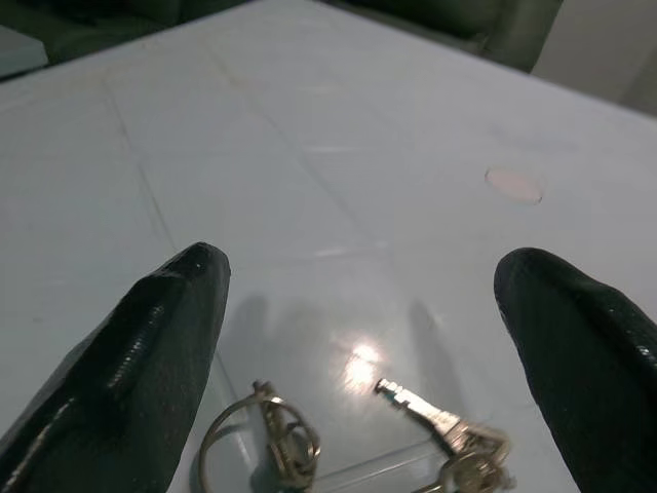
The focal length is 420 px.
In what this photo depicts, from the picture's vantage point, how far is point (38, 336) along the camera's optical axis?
6.42 inches

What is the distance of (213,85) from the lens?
0.369 metres

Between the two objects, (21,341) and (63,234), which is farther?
(63,234)

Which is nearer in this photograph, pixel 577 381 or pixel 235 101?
pixel 577 381

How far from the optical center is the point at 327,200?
0.895 feet

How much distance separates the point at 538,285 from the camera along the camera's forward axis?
0.085 meters

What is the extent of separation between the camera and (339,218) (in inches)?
10.28

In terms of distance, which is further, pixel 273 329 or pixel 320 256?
pixel 320 256

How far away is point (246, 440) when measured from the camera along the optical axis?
0.485ft

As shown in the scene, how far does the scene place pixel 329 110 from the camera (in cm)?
38.0

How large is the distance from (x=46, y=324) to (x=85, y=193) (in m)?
0.089

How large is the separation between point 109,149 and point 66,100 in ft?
0.239

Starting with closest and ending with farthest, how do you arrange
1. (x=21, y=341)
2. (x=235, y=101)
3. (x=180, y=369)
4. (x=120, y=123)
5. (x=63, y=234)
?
(x=180, y=369), (x=21, y=341), (x=63, y=234), (x=120, y=123), (x=235, y=101)

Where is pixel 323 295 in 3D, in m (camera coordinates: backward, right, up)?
(-0.210, -0.002, -0.027)

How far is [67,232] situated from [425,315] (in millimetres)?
183

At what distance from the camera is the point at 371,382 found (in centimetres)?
17.7

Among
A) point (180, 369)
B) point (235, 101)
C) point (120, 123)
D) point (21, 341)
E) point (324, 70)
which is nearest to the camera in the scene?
point (180, 369)

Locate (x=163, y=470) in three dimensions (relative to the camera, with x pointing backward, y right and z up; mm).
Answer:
(-68, -27, -37)

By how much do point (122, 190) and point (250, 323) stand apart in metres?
0.117

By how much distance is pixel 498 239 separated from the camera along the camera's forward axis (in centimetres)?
28.1

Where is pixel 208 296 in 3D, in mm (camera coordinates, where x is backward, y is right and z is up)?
(-88, -25, -12)

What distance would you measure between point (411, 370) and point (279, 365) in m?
0.058
